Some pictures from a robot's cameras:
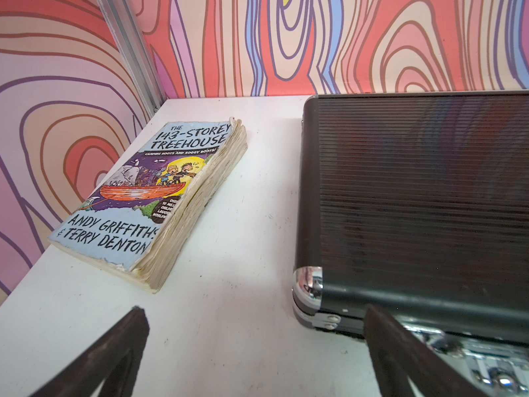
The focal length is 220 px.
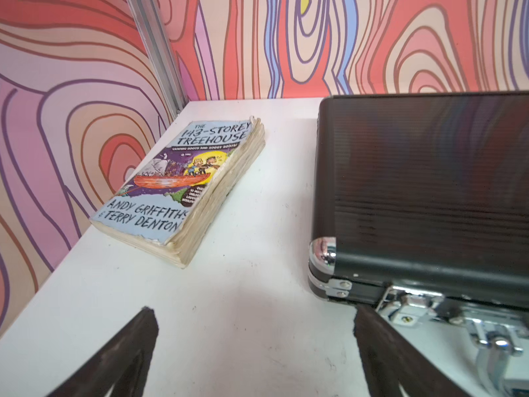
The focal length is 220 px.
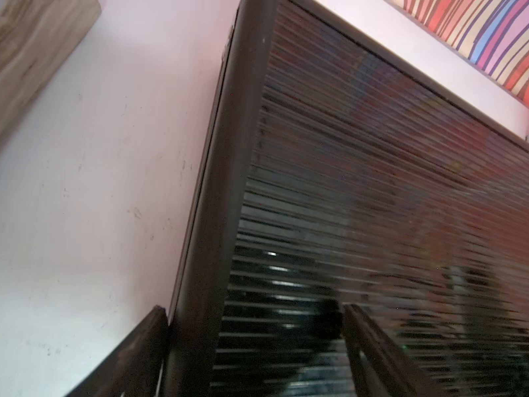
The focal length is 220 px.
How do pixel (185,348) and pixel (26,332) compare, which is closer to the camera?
Pixel (185,348)
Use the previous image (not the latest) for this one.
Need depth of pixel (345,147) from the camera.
8.0 inches
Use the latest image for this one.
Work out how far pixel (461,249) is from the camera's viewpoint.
5.8 inches
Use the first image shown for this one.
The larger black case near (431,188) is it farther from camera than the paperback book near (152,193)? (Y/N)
N
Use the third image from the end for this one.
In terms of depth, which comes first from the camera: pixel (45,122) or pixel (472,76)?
Pixel (45,122)
